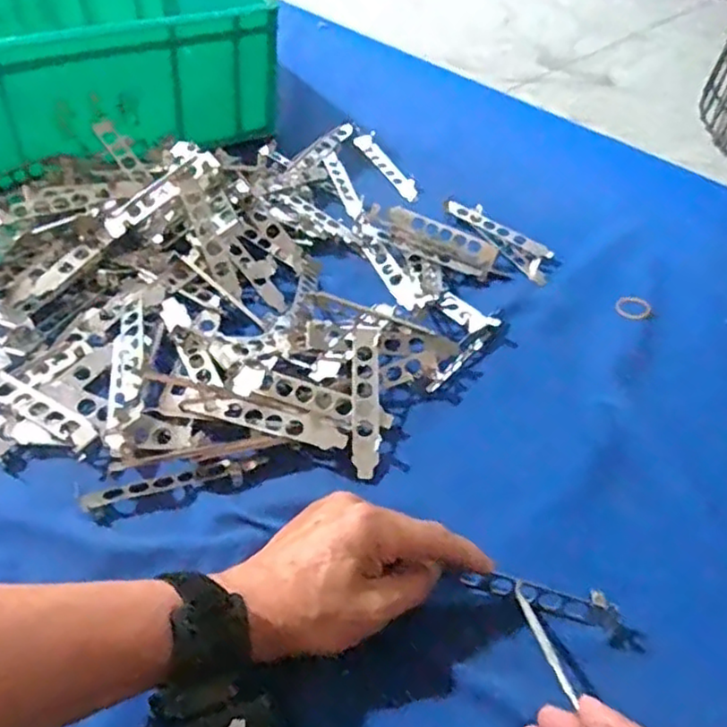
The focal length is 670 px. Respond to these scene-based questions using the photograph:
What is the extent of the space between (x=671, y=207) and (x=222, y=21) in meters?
0.520

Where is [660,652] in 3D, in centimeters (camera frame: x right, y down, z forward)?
(17.5, 17.0, 39.1)

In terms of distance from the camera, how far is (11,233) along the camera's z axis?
1.823 feet

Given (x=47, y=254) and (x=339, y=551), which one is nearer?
(x=339, y=551)

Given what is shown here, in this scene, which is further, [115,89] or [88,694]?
[115,89]

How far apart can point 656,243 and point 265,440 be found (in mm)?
485

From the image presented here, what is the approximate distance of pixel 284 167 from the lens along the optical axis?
712 millimetres

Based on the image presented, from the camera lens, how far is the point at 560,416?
520 millimetres

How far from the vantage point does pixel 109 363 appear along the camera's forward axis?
1.645 feet

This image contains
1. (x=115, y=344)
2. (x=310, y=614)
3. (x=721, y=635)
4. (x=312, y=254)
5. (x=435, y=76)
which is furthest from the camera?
(x=435, y=76)

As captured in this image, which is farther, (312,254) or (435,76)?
(435,76)

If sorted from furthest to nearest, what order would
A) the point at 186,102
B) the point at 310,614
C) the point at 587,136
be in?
1. the point at 587,136
2. the point at 186,102
3. the point at 310,614

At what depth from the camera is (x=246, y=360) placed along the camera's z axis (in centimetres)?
48.9

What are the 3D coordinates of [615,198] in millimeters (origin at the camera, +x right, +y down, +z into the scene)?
(282, -185, 744)

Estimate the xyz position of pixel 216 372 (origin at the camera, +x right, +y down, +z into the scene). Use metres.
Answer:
(-0.111, 0.007, 0.501)

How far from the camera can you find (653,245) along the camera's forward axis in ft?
2.312

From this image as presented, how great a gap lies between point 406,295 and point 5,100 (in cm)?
40.3

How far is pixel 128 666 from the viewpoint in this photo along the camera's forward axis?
288mm

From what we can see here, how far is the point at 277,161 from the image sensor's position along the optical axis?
0.710 meters

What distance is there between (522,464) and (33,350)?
1.243 feet

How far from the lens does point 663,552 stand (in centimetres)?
43.8

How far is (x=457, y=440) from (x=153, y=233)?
326 millimetres

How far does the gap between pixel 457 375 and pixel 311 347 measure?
0.122m
